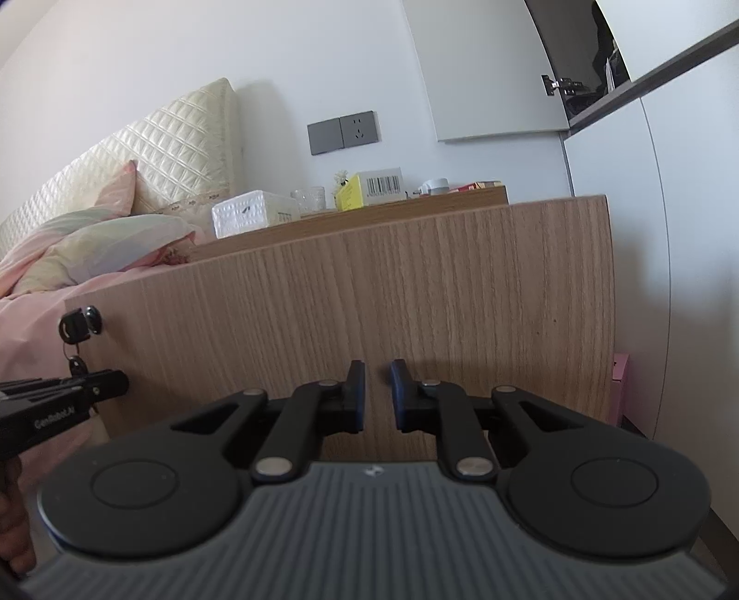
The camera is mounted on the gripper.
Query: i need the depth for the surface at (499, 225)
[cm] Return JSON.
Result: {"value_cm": 15.4}
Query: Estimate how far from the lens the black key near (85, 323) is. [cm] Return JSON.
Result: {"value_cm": 19.5}
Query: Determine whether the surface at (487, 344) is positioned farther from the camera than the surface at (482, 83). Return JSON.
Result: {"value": false}
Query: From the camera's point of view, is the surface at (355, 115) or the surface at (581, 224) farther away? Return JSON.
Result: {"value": "surface at (355, 115)"}
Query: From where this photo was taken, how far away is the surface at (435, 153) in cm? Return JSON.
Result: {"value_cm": 79.8}
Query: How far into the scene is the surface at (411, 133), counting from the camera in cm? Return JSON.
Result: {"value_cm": 79.6}
